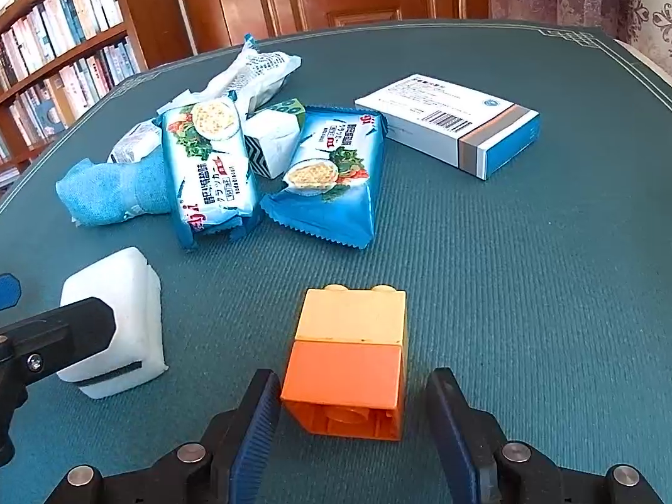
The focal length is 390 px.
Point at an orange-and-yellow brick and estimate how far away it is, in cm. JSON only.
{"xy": [344, 380], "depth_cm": 10.0}
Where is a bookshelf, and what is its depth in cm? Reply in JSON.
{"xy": [104, 23], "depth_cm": 73.3}
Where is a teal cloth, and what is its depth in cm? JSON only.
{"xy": [557, 281], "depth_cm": 14.6}
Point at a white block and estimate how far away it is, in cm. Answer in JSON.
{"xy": [121, 278], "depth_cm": 14.7}
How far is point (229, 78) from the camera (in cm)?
26.4
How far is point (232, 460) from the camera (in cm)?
7.4
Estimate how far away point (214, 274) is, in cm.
18.0
